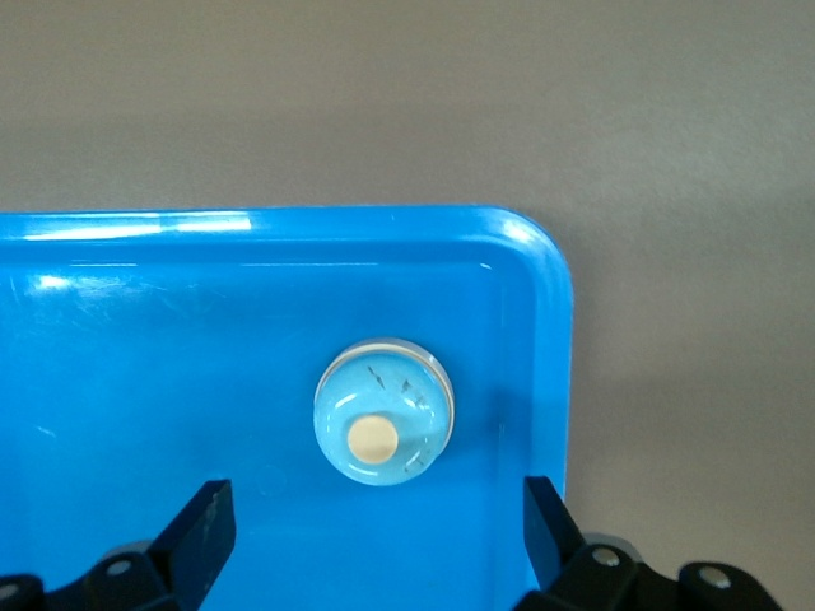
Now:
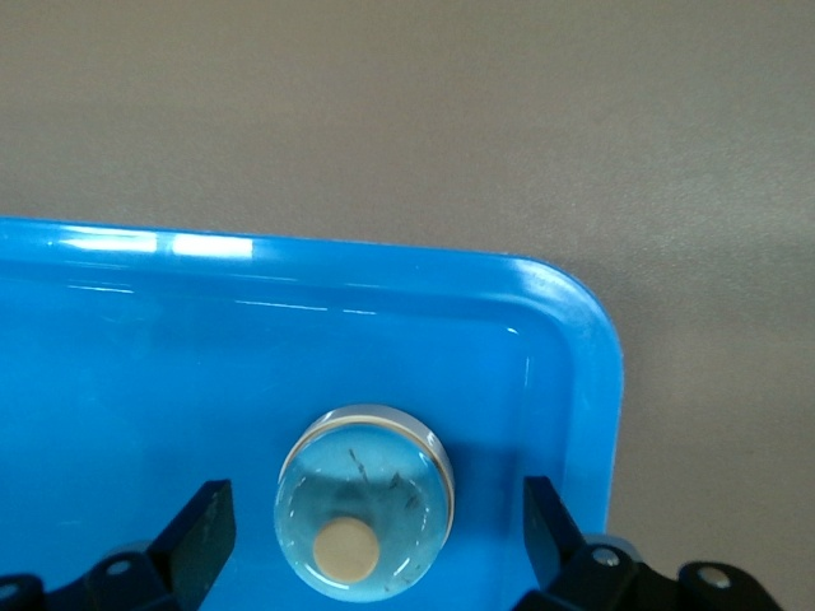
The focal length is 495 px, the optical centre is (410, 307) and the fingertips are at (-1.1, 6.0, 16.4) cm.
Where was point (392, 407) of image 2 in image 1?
[399, 338]
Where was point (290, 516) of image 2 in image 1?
[328, 420]
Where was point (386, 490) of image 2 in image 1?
[399, 394]
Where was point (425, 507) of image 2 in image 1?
[431, 403]
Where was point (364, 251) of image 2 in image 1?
[362, 212]
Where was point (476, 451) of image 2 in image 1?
[468, 371]
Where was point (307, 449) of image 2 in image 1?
[335, 373]
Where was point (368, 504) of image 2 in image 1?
[386, 405]
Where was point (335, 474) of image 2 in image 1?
[359, 387]
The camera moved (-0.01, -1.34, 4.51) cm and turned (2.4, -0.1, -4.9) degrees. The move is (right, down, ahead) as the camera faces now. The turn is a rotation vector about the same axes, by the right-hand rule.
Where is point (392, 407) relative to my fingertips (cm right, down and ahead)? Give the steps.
Same point in image 1: (399, 338)
Lens distortion: small
With the camera's turn undone = (399, 338) rotated by (-2.4, 0.1, 4.9) degrees = (396, 358)
Shift in y = 358 − 407 = -49 px
Pixels from centre = 358 − 307 = 51 px
Depth = (focal length × move down − pixels from centre × move ahead) / shift = (495 × (-1.34) − 51 × 4.51) / (-49) = (-663.3 − 230.01) / (-49) = -893.31 / (-49) = 18.2 cm
Right of the camera = (x − centre x) × depth / focal length = (392 − 410) × 18.2 / 495 = -0.7 cm
Down from the camera = (y − centre y) × depth / focal length = (407 − 307) × 18.2 / 495 = 3.7 cm
From the fingertips = (right, down, depth) − fingertips = (-0.7, 3.7, 18.2) − (-1.1, 6.0, 16.4) = (0.4, -2.3, 1.8) cm
Would the fingertips close on that exact spot? no
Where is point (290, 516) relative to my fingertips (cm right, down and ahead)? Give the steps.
Same point in image 1: (328, 420)
Lens distortion: small
With the camera's turn undone = (328, 420) rotated by (-2.4, 0.1, 4.9) degrees = (318, 434)
Shift in y = 434 − 516 = -82 px
Pixels from centre = 434 − 307 = 127 px
Depth = (focal length × move down − pixels from centre × move ahead) / shift = (495 × (-1.34) − 127 × 4.51) / (-82) = (-663.3 − 572.77) / (-82) = -1236.07 / (-82) = 15.1 cm
Right of the camera = (x − centre x) × depth / focal length = (290 − 410) × 15.1 / 495 = -3.7 cm
Down from the camera = (y − centre y) × depth / focal length = (516 − 307) × 15.1 / 495 = 6.4 cm
From the fingertips = (right, down, depth) − fingertips = (-3.7, 6.4, 15.1) − (-1.1, 6.0, 16.4) = (-2.6, 0.4, -1.3) cm
Would the fingertips close on that exact spot? maybe
